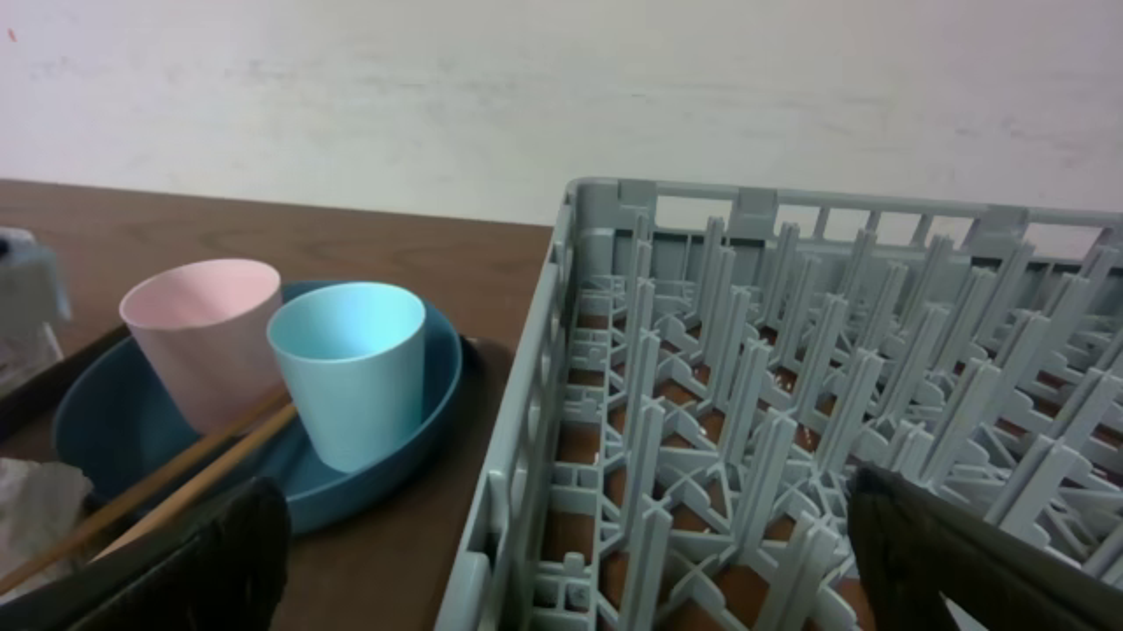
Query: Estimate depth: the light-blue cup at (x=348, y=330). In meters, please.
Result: 0.314
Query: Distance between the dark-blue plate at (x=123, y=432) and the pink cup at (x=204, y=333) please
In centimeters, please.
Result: 8.6
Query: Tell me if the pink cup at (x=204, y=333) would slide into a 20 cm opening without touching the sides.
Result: Yes.
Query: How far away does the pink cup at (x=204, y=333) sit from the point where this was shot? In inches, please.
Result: 11.0
